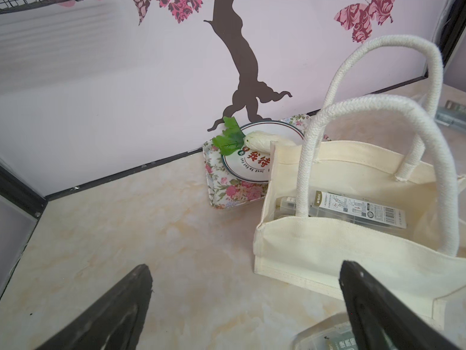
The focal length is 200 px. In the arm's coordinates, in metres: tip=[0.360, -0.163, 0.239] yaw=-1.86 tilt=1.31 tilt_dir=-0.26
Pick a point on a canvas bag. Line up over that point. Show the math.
Canvas bag: pixel (448, 262)
Where the gripper would land: below the image
Offset right in the image: about 0.166 m
Offset up in the image: about 0.037 m
Image right, in the arm's axes = (cos(yaw), sin(yaw)) = (cos(-1.86), sin(-1.86)) = (-0.285, -0.958)
Image up, in the arm's axes = (-sin(yaw), cos(yaw)) = (0.958, -0.285)
Move = offset right * image right + offset up * image up = 0.166 * (-0.285, -0.958) + 0.037 * (0.958, -0.285) = (-0.012, -0.170) m
Target = tip + move = (0.360, -0.163) + (-0.012, -0.170) = (0.348, -0.333) m
Distance to move = sqrt((-0.012)^2 + (-0.170)^2) = 0.170 m
Lined up before the move (within 0.02 m)? 0.170 >= 0.02, so no
